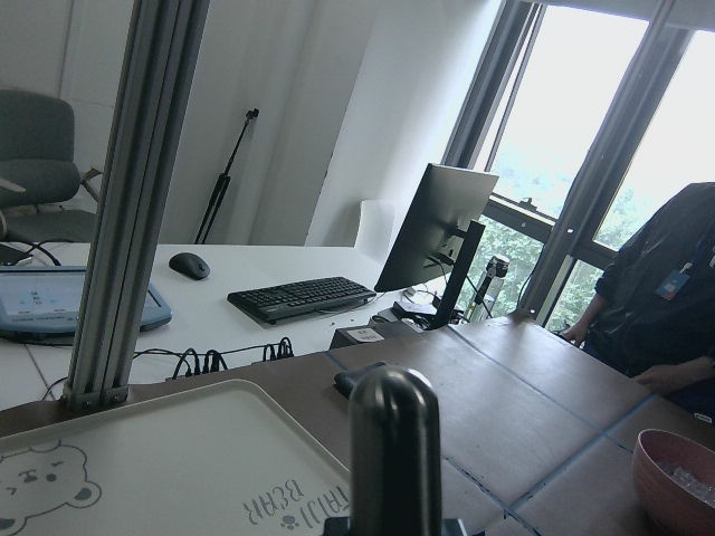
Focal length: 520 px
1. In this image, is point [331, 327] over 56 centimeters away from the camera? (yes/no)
Yes.
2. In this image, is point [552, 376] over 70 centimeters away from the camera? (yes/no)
Yes.
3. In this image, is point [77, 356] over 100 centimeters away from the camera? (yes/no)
No.
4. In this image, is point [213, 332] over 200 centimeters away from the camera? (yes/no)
No.
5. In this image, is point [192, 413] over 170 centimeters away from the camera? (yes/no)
No.
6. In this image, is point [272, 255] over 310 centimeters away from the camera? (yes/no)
No.
